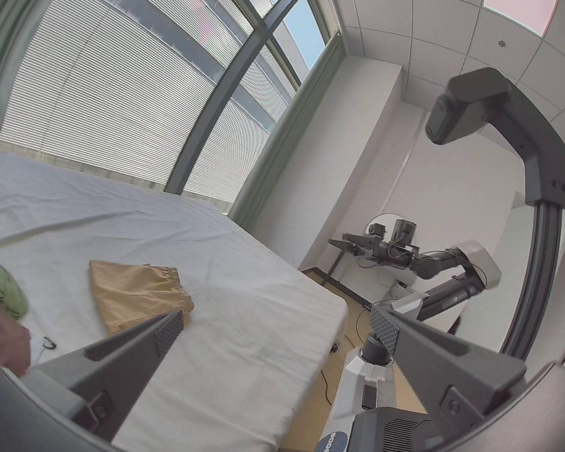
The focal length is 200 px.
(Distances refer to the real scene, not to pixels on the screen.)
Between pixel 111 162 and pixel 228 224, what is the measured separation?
0.970 m

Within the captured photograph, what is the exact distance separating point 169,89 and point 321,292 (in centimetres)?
168.8

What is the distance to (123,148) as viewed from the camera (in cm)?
104.8

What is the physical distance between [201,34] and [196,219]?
131.3 centimetres

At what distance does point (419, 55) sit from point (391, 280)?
9.364 ft

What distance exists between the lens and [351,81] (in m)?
2.192

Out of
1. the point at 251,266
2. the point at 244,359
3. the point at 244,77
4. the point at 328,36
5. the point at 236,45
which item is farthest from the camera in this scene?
the point at 328,36

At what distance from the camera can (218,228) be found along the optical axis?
1.326 metres

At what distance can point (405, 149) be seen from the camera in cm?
257.5

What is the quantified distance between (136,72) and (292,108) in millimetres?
1575

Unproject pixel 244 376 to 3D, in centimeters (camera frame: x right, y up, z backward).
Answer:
(-8.8, -37.6, -42.7)

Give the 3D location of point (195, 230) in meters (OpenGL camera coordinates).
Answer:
(-0.487, -0.027, -1.068)

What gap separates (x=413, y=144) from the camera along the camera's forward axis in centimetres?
253.3

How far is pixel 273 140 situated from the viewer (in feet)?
6.614

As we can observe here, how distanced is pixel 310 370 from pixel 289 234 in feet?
5.945

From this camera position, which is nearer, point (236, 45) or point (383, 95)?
point (236, 45)

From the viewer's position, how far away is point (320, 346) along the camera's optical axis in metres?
0.695

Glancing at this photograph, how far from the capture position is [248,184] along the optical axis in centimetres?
208.9

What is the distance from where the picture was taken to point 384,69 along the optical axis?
2.024 meters

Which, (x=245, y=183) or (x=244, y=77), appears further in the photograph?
(x=245, y=183)

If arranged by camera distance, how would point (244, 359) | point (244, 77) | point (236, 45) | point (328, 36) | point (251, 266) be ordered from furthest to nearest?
point (328, 36), point (244, 77), point (236, 45), point (251, 266), point (244, 359)

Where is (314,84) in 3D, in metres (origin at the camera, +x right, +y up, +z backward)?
(0.397, 1.669, -2.045)
